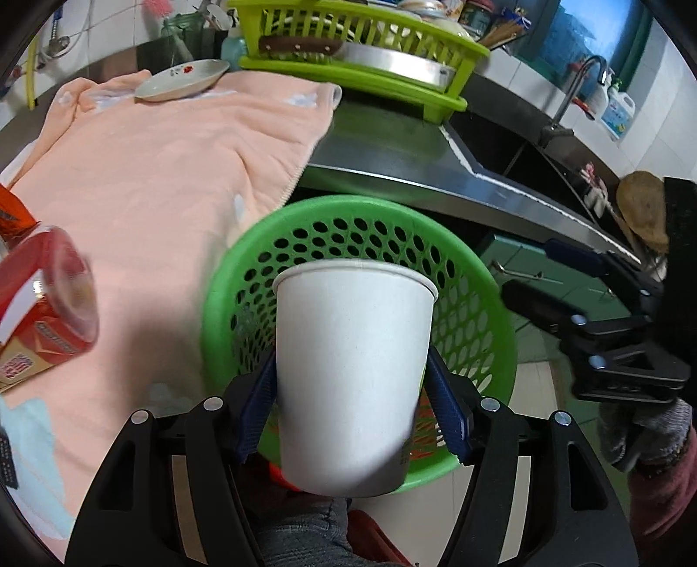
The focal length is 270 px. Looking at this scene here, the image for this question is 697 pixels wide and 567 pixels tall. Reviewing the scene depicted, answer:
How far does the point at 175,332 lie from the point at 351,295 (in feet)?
0.37

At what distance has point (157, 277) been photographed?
137mm

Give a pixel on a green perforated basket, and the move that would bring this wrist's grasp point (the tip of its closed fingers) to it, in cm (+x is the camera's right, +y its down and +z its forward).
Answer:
(349, 205), offset (-0.2, -11.3, 13.9)

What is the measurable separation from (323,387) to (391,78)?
434 mm

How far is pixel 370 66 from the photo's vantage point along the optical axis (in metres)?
0.31

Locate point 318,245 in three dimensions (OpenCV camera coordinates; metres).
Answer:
(-0.036, -0.040, 0.293)

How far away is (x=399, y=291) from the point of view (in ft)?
0.31

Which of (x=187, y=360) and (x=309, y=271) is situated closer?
(x=309, y=271)

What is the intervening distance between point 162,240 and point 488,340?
297mm

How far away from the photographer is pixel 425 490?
2.270ft

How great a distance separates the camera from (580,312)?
3.76 inches

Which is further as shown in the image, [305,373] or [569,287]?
[569,287]

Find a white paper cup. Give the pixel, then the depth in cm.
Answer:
(353, 371), 8.3 cm

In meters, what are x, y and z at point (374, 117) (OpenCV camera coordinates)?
(0.037, -0.252, 0.354)

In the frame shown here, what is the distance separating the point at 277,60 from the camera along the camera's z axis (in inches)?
11.55

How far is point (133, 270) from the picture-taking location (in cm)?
13.4

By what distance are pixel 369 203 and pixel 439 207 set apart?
0.277 feet

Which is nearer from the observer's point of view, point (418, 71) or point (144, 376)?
point (144, 376)

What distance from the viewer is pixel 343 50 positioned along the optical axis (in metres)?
0.28
